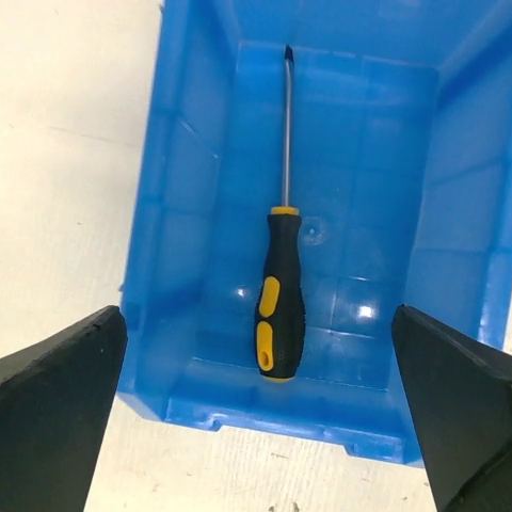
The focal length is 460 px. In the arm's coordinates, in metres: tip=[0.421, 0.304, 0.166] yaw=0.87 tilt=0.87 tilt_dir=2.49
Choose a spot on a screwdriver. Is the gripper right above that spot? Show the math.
Screwdriver: pixel (281, 303)
Where the gripper would land: (275, 288)
Error right in the image ≈ 0.004 m
Error up in the image ≈ -0.009 m
Image right, in the arm's axes = (cos(yaw), sin(yaw)) = (cos(0.87), sin(0.87)) = (0.645, 0.764)
Image up, in the arm's axes = (-sin(yaw), cos(yaw)) = (-0.764, 0.645)
Move = error right × image right + error up × image up = 0.004 × (0.645, 0.764) + (-0.009) × (-0.764, 0.645) = (0.009, -0.003) m
New position = tip + move = (0.421, 0.304) + (0.009, -0.003) = (0.430, 0.301) m
Distance to move = √(0.009² + (-0.003)²) = 0.009 m
Lined up (within 0.02 m)? 0.009 < 0.02, so yes
